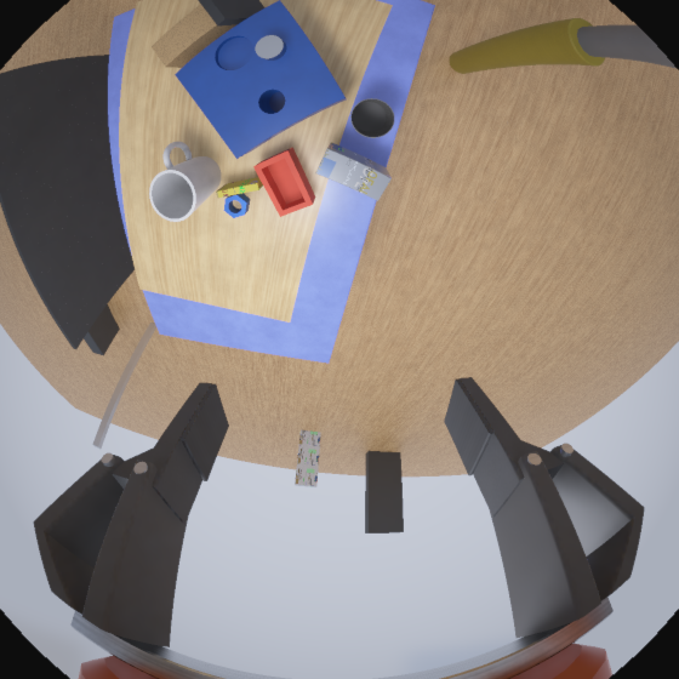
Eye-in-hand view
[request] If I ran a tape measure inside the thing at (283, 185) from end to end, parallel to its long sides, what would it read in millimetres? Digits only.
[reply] 75
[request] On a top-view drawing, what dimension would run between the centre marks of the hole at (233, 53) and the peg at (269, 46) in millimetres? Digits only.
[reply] 49
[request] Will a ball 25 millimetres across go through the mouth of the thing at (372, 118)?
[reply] yes
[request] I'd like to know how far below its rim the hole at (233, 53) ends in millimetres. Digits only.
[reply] 9
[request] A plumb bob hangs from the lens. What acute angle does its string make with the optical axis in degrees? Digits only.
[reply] 49
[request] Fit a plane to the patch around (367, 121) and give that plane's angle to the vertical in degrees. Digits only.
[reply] 90
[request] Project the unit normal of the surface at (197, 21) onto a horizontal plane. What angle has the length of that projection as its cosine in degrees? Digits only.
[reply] 90
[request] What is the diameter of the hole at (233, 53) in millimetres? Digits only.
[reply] 50
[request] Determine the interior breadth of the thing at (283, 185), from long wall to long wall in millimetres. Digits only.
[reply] 39
